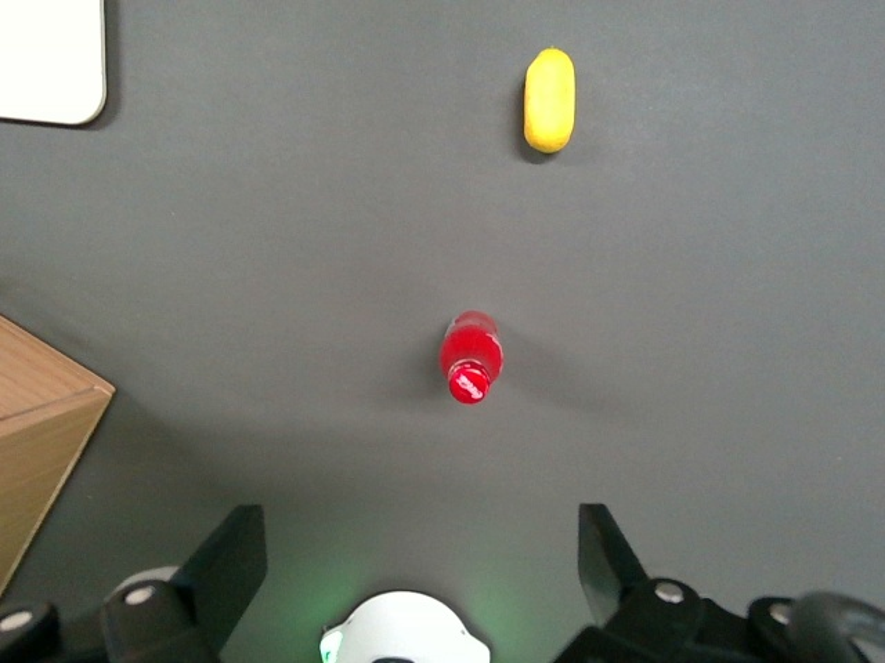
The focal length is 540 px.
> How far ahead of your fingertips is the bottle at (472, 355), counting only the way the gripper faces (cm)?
Ignoring sideways offset, the bottle at (472, 355) is ahead of the fingertips along the approach axis by 24.1cm.
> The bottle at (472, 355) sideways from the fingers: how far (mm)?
The side offset from the fingertips to the bottle at (472, 355) works out to 25mm to the right.
